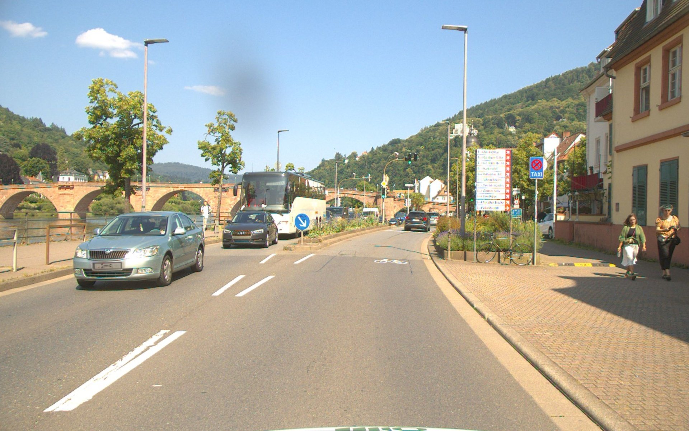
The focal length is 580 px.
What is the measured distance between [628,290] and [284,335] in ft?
25.4

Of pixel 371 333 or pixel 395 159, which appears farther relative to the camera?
pixel 395 159

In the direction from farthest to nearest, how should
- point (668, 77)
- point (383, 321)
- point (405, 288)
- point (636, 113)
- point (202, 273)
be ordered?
point (636, 113)
point (668, 77)
point (202, 273)
point (405, 288)
point (383, 321)

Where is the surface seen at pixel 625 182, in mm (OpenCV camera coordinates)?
(10373, -1040, 21800)

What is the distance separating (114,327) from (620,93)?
20934 millimetres

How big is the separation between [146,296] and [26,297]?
207 cm

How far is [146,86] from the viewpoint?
66.5 feet

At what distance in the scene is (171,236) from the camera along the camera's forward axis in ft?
40.7

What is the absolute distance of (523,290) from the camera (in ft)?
36.2

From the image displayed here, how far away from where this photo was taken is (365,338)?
6993 mm

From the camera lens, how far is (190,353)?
20.5 ft

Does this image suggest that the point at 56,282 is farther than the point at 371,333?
Yes

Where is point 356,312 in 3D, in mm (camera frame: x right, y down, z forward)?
(90, 1423, 8619)

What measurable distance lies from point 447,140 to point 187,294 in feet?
97.2

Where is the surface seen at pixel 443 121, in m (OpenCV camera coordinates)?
(6.11, -5.66, 37.88)

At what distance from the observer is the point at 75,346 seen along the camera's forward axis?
21.5 feet

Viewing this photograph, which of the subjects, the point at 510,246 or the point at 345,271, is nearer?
the point at 345,271

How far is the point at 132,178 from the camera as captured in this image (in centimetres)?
2416

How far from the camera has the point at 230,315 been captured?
27.5ft

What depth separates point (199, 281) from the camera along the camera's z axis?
40.1 ft

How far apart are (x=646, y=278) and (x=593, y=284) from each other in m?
2.35

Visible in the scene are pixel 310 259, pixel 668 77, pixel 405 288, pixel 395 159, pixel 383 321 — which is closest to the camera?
pixel 383 321

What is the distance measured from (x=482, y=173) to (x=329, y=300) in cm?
929
